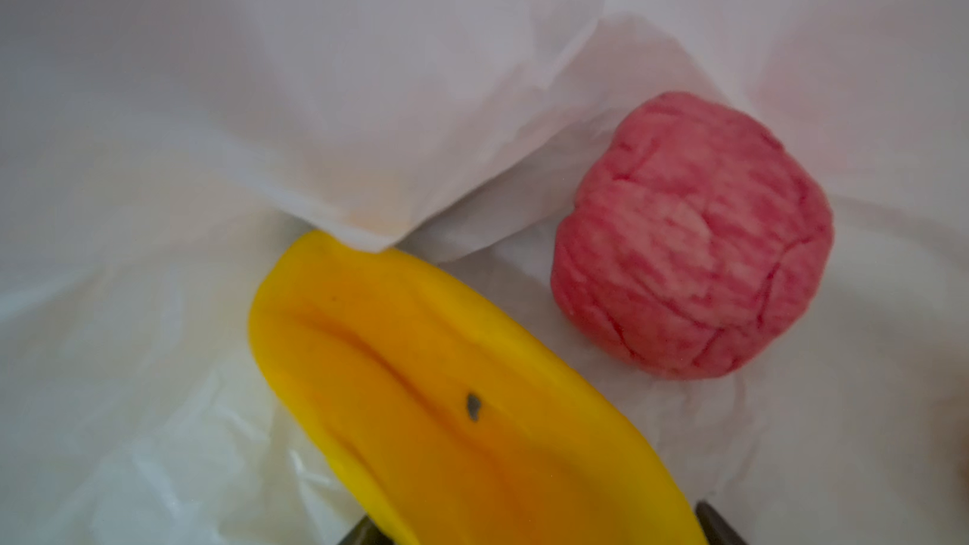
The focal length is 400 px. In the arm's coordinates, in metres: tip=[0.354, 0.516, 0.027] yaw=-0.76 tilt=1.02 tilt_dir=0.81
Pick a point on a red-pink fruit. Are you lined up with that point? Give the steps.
Red-pink fruit: at (692, 234)
Spot straight below the gripper: (543, 522)
Gap right in the picture ≈ 0.034 m
Gap up in the picture ≈ 0.051 m
Picture right, in the arm's axes = (cos(yaw), sin(yaw)) = (cos(-0.76), sin(-0.76)) = (0.725, -0.689)
Picture up, in the arm's axes = (-sin(yaw), cos(yaw)) = (0.689, 0.725)
Move = gap right × picture right + gap up × picture up = 0.034 × (0.725, -0.689) + 0.051 × (0.689, 0.725) = (0.060, 0.014) m
New position = tip + move = (0.354, 0.516) + (0.060, 0.014) = (0.414, 0.530) m
Length of the move = √(0.060² + 0.014²) = 0.062 m
Lined up (within 0.02 m)? 0.062 ≥ 0.02, so no
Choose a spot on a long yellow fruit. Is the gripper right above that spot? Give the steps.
Long yellow fruit: at (474, 415)
Spot straight below the gripper: (543, 522)
Gap right in the picture ≈ -0.014 m
Gap up in the picture ≈ 0.017 m
Picture right, in the arm's axes = (cos(yaw), sin(yaw)) = (cos(-0.76), sin(-0.76)) = (0.725, -0.689)
Picture up, in the arm's axes = (-sin(yaw), cos(yaw)) = (0.689, 0.725)
Move = gap right × picture right + gap up × picture up = -0.014 × (0.725, -0.689) + 0.017 × (0.689, 0.725) = (0.002, 0.022) m
New position = tip + move = (0.354, 0.516) + (0.002, 0.022) = (0.356, 0.538) m
Length of the move = √(0.002² + 0.022²) = 0.022 m
Lined up (within 0.02 m)? 0.022 ≥ 0.02, so no
